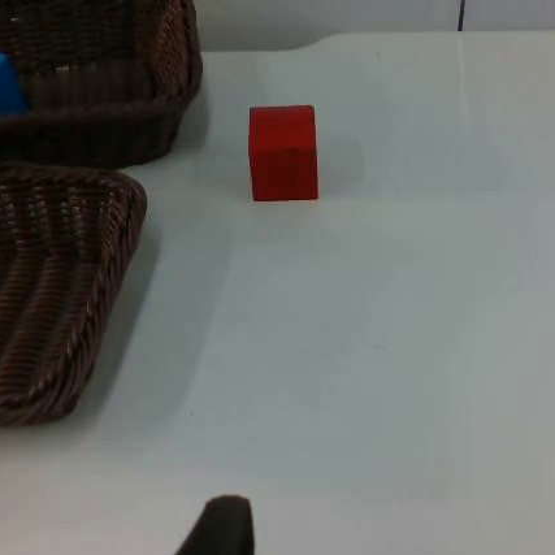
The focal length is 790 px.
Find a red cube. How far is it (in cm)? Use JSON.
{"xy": [283, 154], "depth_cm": 55.7}
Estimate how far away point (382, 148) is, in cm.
62.5
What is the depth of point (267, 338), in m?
0.508
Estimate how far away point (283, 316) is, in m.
0.519
